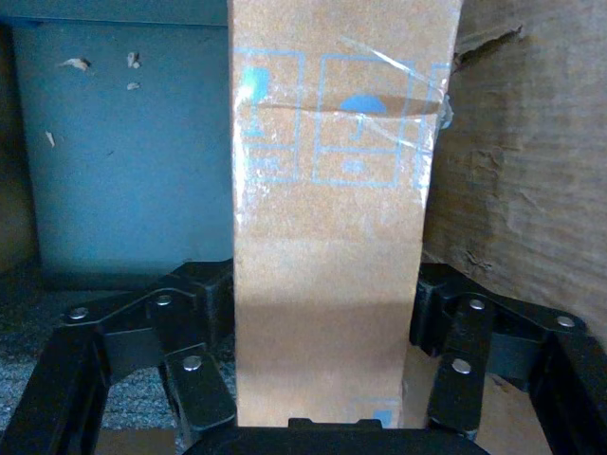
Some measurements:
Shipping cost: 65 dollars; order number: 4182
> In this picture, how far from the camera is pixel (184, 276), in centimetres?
12.5 cm.
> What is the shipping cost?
The shipping cost is 65 dollars.
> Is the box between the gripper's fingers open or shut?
The box between the fingers looks shut.
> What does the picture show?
A black two-fingered gripper is around a brown cardboard box with blue printed symbols, with a blue surface and more cardboard nearby.
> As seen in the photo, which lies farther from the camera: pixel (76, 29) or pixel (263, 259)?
Pixel (76, 29).
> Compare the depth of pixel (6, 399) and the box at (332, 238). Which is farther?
Pixel (6, 399).
